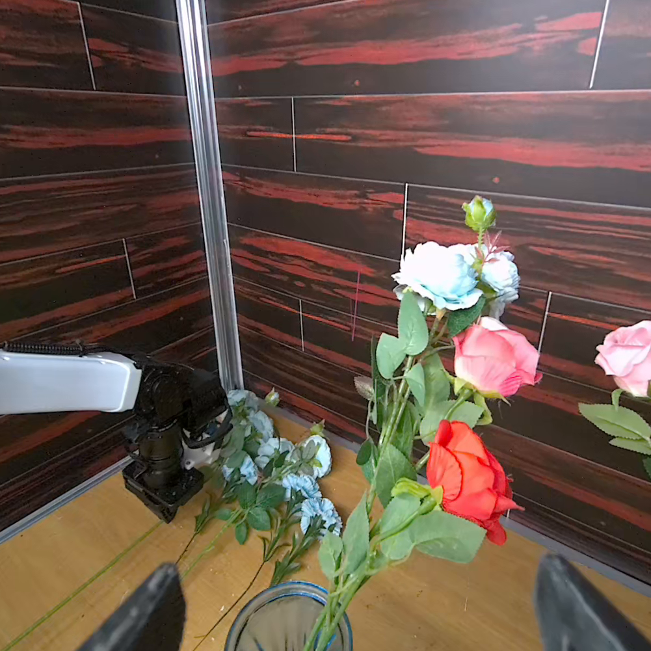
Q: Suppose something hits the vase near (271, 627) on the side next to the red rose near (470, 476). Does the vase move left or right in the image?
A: left
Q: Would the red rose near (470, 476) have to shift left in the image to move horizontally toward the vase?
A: yes
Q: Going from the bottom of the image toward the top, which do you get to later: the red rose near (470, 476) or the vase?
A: the red rose
